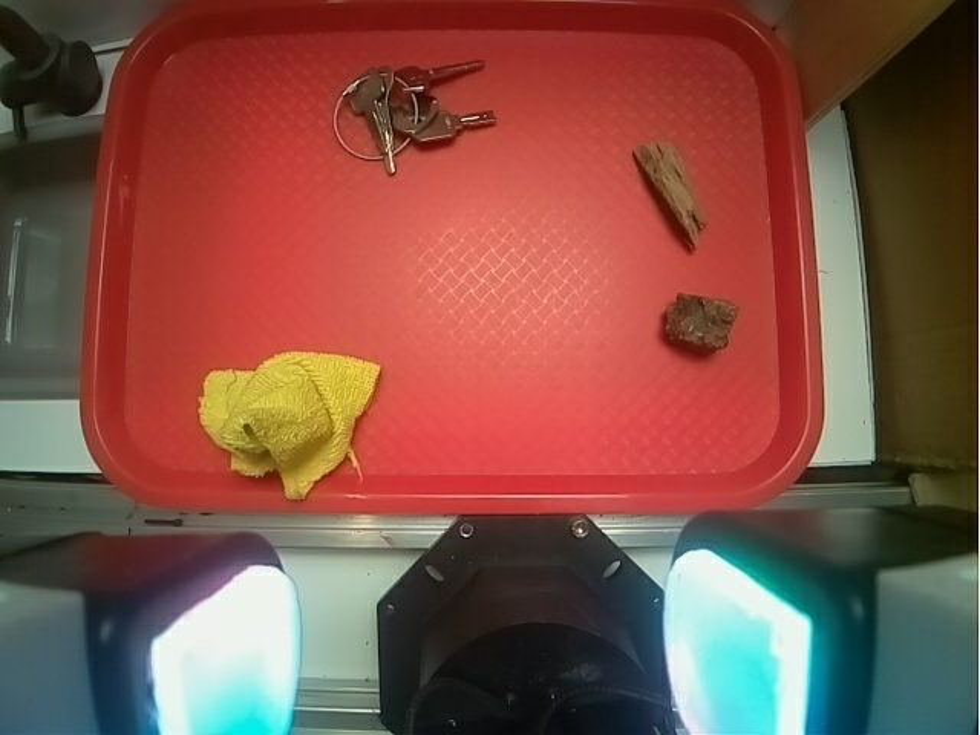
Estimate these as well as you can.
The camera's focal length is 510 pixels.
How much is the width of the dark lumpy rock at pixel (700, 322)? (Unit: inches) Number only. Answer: 1.5
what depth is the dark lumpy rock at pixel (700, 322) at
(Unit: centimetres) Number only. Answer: 27.9
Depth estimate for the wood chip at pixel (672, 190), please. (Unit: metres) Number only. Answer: 0.285
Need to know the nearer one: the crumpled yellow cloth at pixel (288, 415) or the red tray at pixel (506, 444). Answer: crumpled yellow cloth
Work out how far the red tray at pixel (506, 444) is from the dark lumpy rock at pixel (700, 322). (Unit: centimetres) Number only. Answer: 12.9
